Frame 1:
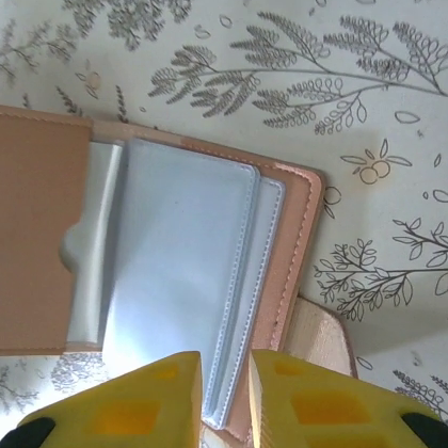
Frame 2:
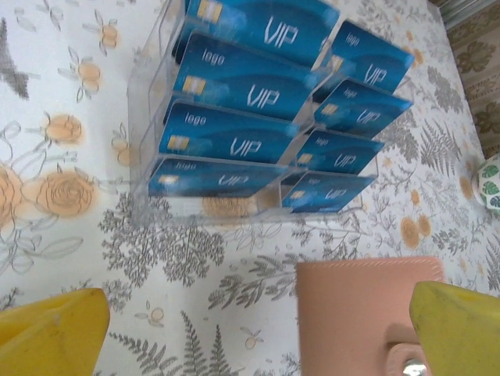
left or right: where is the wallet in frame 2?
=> right
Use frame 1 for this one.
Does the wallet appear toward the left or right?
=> left
